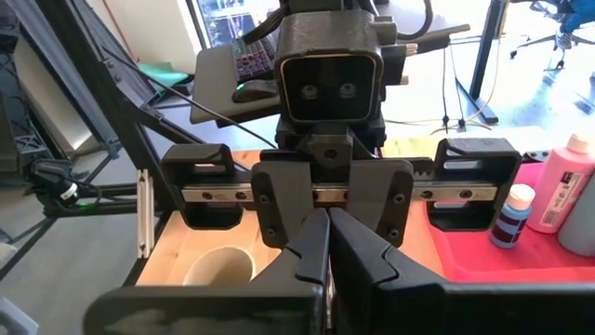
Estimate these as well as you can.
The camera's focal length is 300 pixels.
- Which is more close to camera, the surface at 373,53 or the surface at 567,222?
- the surface at 373,53
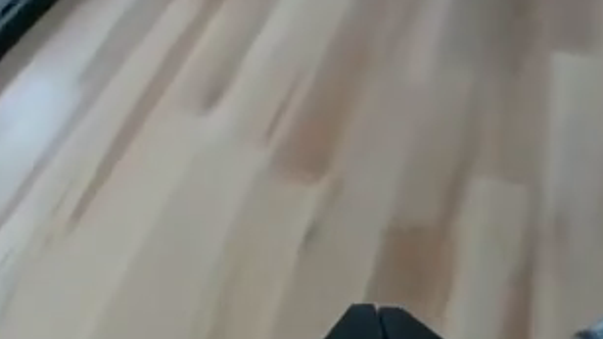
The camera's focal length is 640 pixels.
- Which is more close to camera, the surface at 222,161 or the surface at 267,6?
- the surface at 222,161
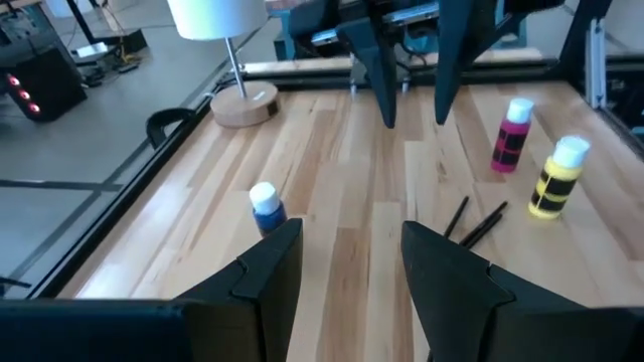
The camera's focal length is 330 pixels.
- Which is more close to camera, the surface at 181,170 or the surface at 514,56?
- the surface at 181,170
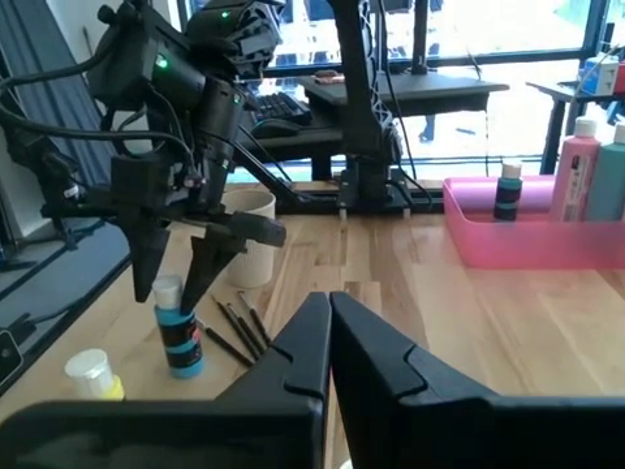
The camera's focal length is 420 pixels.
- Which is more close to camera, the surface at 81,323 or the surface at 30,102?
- the surface at 81,323
